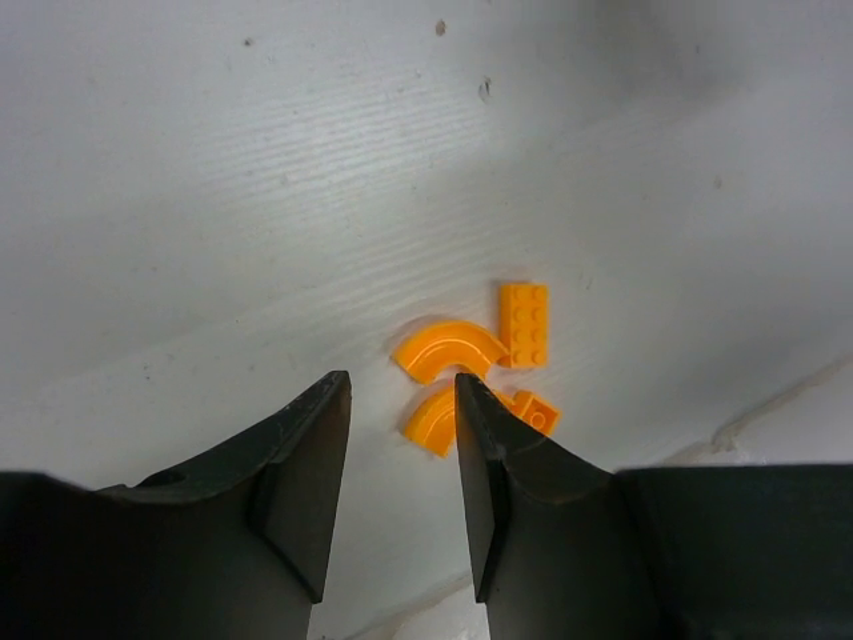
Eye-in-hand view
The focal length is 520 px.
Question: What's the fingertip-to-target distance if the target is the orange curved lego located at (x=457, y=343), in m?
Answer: ~0.047m

